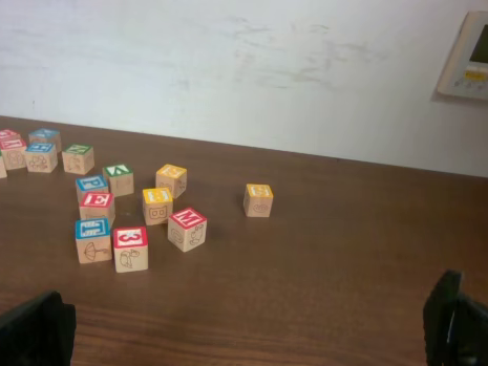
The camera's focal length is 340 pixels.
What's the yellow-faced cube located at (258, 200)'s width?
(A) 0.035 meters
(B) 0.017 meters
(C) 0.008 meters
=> (A)
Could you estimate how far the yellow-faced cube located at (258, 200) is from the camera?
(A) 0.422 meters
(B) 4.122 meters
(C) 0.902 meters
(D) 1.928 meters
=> (A)
